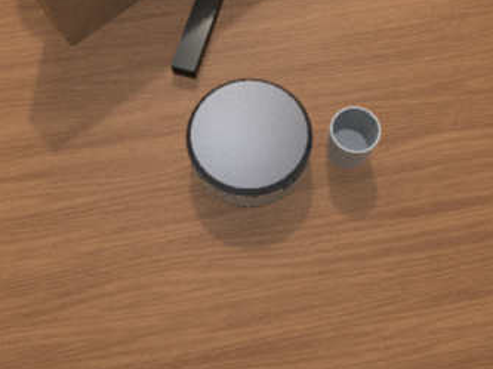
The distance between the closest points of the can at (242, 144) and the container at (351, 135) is 1.1 cm.
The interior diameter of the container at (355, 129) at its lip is 3.1 cm.
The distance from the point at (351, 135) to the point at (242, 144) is 8.5 cm.
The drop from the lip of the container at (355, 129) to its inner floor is 3.2 cm.
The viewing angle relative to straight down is 18 deg.
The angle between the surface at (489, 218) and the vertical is 90 deg.
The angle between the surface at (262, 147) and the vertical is 90 deg.
